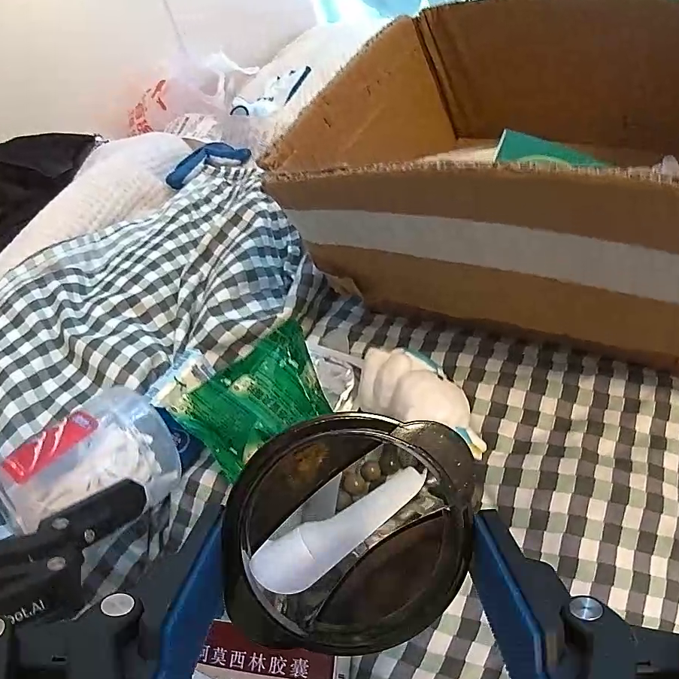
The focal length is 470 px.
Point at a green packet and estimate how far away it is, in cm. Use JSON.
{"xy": [262, 394], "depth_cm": 23.6}
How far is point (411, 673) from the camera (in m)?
0.18
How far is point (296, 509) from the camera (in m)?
0.12
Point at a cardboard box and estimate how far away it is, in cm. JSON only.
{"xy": [663, 271], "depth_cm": 15.0}
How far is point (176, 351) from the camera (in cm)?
31.1
